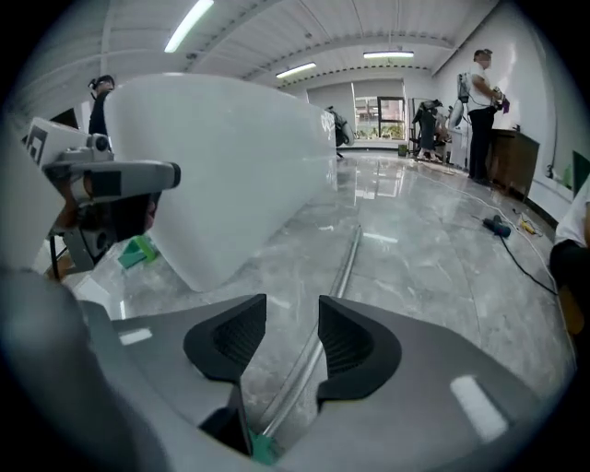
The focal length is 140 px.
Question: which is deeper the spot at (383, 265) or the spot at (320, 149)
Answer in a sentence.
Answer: When the spot at (383, 265) and the spot at (320, 149) are compared by camera distance, the farther is the spot at (320, 149).

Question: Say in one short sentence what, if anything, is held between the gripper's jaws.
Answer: The gripper's jaws are open and don't appear to be holding anything.

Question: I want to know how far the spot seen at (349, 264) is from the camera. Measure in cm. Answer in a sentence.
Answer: The camera sees the spot seen at (349, 264) at a depth of 37.8cm.

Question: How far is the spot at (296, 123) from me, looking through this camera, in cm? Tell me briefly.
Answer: The camera depth at the spot at (296, 123) is 55.5cm.

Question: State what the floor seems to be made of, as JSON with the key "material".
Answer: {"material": "polished stone or marble-look tile"}

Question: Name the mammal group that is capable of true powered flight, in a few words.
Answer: Bats

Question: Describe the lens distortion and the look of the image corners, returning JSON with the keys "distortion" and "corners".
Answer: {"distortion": "strong fisheye curvature", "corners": "dark"}

